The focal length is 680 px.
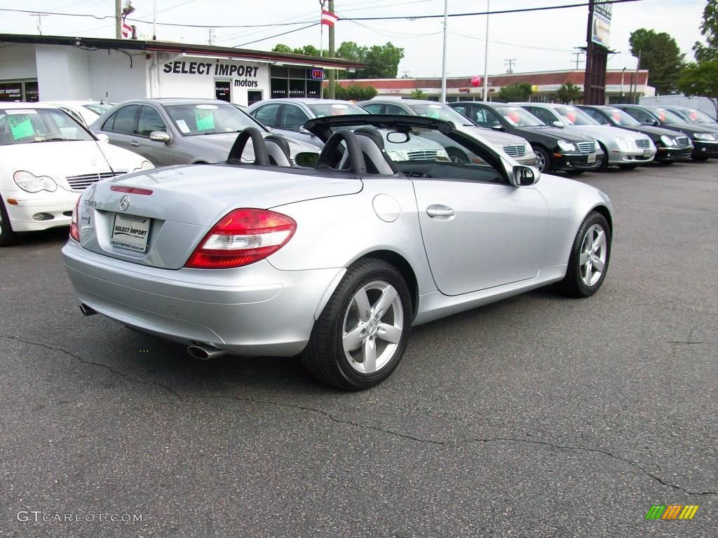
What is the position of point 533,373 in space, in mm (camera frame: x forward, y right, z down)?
(3836, 977, 584)

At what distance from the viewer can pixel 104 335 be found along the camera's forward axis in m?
4.39

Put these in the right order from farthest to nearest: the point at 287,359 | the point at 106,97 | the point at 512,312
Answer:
the point at 106,97, the point at 512,312, the point at 287,359

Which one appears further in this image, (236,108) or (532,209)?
(236,108)

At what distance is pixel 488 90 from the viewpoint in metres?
79.6

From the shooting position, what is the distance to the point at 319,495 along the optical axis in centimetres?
262

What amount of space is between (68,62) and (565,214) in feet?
81.3

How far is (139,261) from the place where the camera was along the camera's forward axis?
3381 mm

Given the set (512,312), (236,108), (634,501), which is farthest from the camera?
(236,108)

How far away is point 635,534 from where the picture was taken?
2.40m

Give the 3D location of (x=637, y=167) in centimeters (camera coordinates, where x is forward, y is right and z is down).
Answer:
(1808, 735, -270)

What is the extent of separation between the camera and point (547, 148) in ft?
47.8

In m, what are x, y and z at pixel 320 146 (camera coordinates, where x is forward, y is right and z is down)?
(10.27, -0.57, -1.85)

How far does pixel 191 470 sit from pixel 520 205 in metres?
2.75

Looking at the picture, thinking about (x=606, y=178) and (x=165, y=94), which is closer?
(x=606, y=178)

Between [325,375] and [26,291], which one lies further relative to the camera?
[26,291]

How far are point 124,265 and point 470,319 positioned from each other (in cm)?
244

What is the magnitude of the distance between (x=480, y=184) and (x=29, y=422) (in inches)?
112

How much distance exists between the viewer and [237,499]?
2.58m

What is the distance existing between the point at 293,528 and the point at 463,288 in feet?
6.81

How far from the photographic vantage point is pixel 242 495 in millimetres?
2609

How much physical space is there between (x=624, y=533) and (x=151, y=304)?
224 centimetres

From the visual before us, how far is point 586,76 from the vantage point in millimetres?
31203
